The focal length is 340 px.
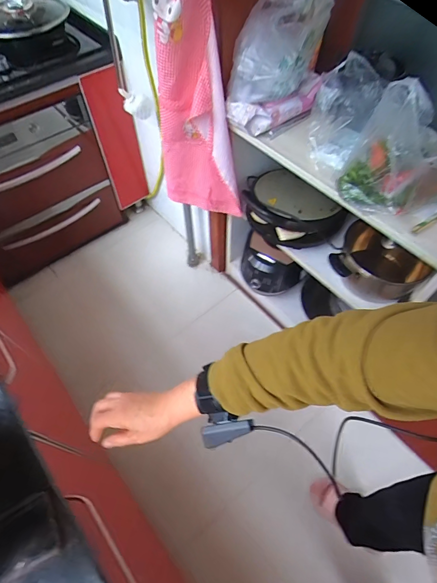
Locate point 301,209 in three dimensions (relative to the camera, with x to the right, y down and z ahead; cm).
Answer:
(24.6, -24.3, 101.9)

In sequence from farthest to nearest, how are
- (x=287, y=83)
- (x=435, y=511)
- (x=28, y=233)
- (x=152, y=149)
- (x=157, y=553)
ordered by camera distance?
(x=28, y=233) → (x=152, y=149) → (x=157, y=553) → (x=287, y=83) → (x=435, y=511)

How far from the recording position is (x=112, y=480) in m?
1.067

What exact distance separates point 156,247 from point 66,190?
0.452 metres

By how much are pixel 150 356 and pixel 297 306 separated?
0.622m

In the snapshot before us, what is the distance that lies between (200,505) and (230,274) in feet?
2.797

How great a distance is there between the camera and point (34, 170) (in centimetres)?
138.0

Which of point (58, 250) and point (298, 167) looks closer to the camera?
point (298, 167)

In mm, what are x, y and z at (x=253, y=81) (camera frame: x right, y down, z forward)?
(83, -495, 814)

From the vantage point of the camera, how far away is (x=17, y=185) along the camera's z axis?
141.5 centimetres

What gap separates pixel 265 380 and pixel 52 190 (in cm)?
142.6

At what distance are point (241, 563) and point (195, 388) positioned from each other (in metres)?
0.873

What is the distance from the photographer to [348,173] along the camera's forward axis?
0.732 meters

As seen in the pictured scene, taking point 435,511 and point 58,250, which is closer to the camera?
point 435,511

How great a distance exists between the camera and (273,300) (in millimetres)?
1353

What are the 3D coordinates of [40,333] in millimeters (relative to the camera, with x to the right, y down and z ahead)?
(-739, 175, 1429)

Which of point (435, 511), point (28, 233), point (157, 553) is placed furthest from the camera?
point (28, 233)

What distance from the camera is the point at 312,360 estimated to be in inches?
15.01

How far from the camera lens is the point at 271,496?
3.573 feet

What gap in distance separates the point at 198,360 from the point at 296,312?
44.6cm

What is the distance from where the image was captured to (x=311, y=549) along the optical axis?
1045mm

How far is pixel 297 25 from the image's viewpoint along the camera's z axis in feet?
2.364

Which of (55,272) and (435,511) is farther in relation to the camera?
(55,272)
